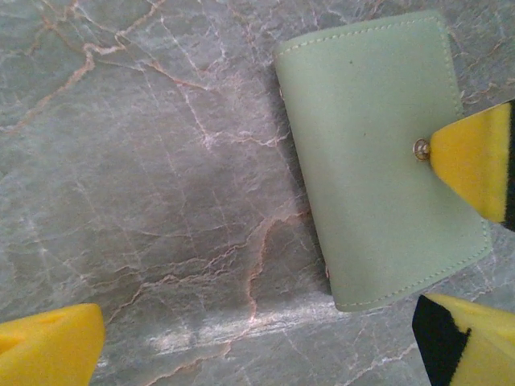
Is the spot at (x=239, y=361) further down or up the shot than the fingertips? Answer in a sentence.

In the shot, the spot at (x=239, y=361) appears further down.

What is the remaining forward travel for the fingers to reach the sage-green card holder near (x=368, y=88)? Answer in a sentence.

Projected onto the approach axis, the distance from the fingertips to the sage-green card holder near (x=368, y=88) comes to 50 millimeters.

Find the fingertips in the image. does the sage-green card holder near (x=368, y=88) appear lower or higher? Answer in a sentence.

In the image, the sage-green card holder near (x=368, y=88) appears higher than the fingertips.

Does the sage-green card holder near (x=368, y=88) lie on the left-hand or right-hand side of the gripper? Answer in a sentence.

Relative to the end effector, the sage-green card holder near (x=368, y=88) falls on the right.

